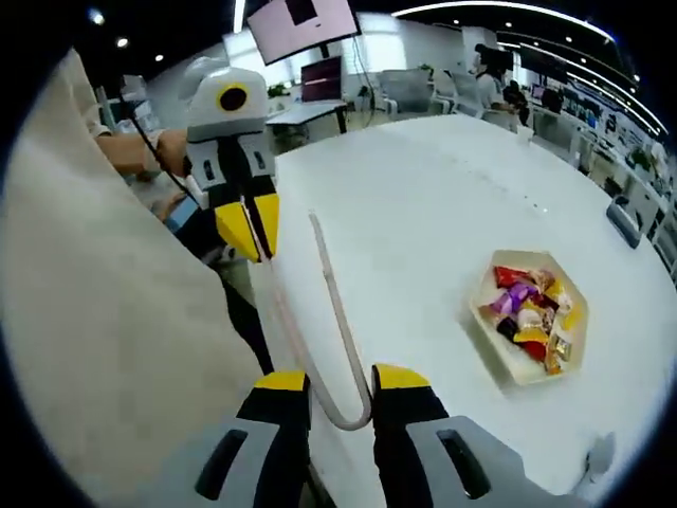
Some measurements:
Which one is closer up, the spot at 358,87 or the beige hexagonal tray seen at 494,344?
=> The beige hexagonal tray seen at 494,344
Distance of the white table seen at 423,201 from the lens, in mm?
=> 422 mm
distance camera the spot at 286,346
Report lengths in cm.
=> 27.5 cm
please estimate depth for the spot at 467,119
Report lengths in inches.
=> 32.8 in
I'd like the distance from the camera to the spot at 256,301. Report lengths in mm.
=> 332 mm
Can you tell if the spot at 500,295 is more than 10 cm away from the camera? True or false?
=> True
